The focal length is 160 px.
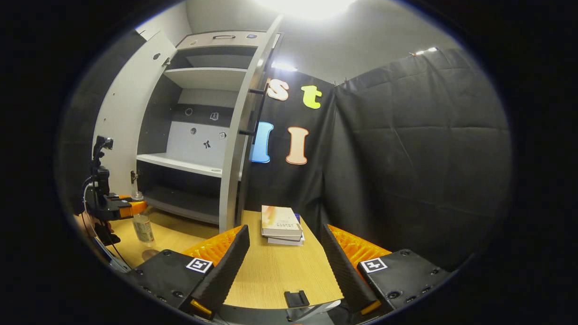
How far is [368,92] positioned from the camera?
0.861 metres

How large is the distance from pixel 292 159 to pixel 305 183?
24.9cm

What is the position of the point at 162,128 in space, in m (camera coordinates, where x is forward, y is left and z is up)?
(0.566, 0.670, 0.210)

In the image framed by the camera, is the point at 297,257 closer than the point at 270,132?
Yes

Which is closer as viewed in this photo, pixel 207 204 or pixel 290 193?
pixel 207 204

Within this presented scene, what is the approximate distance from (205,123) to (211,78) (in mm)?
289

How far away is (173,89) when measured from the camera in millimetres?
564

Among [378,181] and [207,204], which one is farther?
[378,181]

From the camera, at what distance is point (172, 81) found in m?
0.515

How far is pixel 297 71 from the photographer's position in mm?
1148

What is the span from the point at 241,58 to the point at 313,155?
3.053 ft

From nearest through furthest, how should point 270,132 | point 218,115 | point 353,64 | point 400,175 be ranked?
point 400,175 < point 218,115 < point 270,132 < point 353,64

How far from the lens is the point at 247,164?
1.666ft

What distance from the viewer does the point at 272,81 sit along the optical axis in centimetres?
103.6

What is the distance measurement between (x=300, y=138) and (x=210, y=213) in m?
0.846

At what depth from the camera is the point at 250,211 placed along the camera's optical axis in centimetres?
96.6

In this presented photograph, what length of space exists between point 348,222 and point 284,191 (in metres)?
0.528

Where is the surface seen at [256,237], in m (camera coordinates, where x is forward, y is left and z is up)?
(0.673, 0.162, -0.434)

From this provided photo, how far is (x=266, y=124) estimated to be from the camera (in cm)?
94.2

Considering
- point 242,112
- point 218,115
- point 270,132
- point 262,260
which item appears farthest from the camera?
point 270,132

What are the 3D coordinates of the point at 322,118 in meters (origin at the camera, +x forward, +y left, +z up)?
(1.214, -0.284, 0.429)

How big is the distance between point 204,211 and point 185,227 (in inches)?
8.21

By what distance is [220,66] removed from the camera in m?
0.660
